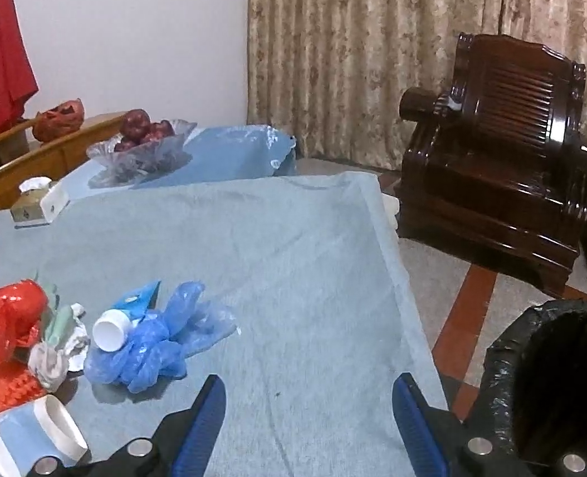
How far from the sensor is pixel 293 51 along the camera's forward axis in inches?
87.82

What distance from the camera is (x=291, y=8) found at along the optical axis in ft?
6.79

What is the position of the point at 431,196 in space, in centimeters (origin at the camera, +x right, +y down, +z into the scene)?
(54.0, -18.0, 127.7)

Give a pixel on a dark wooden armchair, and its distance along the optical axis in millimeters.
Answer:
[498,180], 1117 millimeters

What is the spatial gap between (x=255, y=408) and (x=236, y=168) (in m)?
0.58

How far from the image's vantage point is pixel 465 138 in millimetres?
1570

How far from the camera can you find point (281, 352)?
27.3cm

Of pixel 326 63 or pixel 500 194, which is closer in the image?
pixel 500 194

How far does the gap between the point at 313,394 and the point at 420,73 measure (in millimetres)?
2134

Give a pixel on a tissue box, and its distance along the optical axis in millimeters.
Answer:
(30,202), 540 millimeters

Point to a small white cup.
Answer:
(111,330)

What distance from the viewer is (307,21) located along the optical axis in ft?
6.77

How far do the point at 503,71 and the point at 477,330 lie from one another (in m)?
1.35

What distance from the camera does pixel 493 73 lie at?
55.57 inches

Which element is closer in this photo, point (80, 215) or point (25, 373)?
point (25, 373)

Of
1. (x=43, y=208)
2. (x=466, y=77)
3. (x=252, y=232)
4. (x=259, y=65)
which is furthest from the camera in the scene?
(x=259, y=65)

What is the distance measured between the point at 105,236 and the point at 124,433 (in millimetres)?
353

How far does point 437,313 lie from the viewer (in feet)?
3.34

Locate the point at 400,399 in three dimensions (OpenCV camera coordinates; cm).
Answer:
(3.4, 5.0, 9.6)

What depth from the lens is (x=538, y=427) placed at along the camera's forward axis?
0.29 metres
